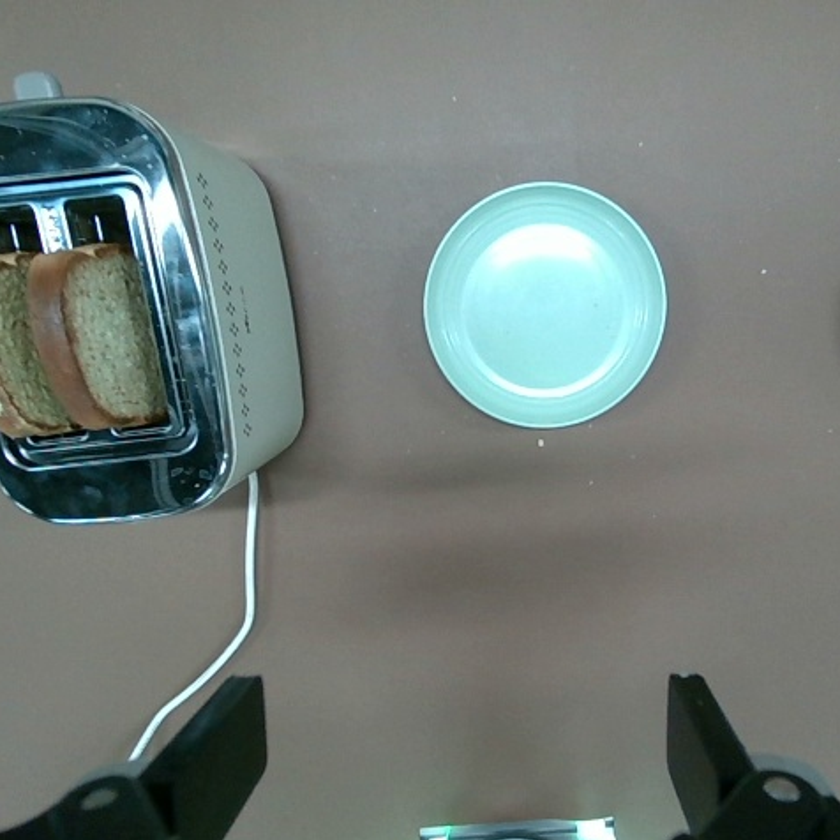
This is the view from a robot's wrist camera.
1. Suppose a camera move to centre the slice at <89, 307> is too large. Which side of centre will the slice at <89, 307> end up on, right or left?
A. left
B. right
B
2. If rows were numbered upward starting from the bottom edge, which of the toaster at <50, 172> or the slice at <89, 307> would be in a higher-numbered row?
A. the slice
B. the toaster
B
3. Was the camera aimed too far right to have the toaster at <50, 172> centred?
A. no
B. yes
B
